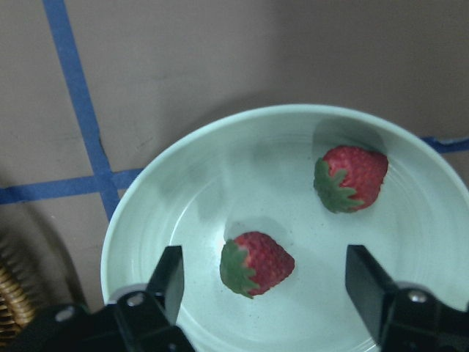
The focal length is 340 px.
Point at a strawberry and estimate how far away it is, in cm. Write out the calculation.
Position in the image: (254, 264)
Opposite edges: (227, 240), (274, 286)
Apparent size = √((274 - 227)² + (286 - 240)²) = 66 px
Physical size ≈ 3.4 cm
Distance from the camera = focal length × physical size / apparent size = 340 × 3.4 / 66 = 17.5 cm
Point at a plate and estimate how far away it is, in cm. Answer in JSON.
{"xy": [237, 176], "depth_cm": 17.6}
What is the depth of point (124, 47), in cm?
16.1
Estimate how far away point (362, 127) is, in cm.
15.4
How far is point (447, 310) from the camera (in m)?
0.097
